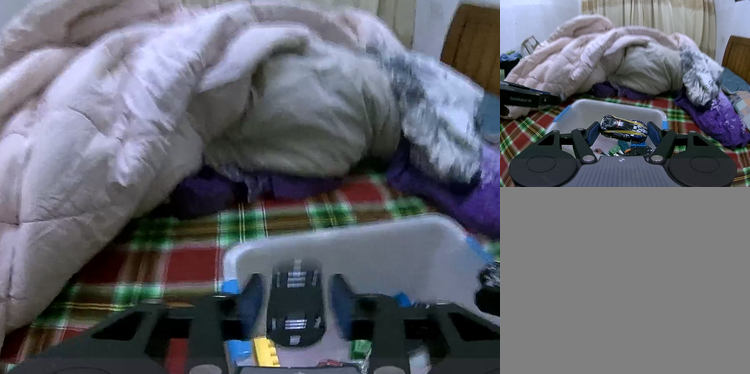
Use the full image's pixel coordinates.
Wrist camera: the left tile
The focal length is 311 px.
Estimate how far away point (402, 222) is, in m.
0.347
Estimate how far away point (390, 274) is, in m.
0.378
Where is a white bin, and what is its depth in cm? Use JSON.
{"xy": [380, 243], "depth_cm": 34.5}
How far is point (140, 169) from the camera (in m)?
0.401
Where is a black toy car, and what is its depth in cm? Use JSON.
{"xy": [295, 306], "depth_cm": 12.6}
